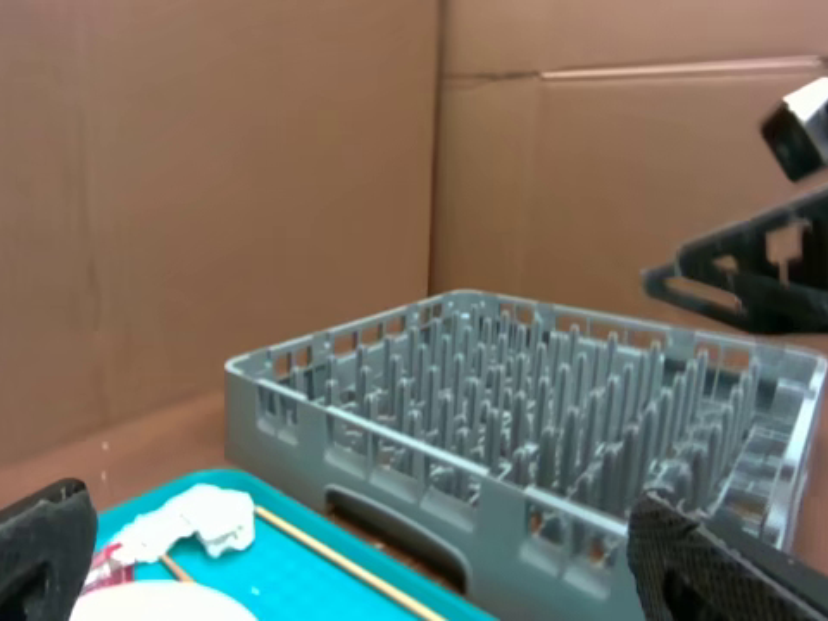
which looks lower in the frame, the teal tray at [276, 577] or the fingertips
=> the teal tray at [276, 577]
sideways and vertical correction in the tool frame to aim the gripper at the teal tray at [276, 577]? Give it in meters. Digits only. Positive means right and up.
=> -0.066, -0.299
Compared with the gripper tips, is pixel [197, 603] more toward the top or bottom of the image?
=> bottom
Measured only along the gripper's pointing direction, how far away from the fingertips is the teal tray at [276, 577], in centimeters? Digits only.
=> 22.5
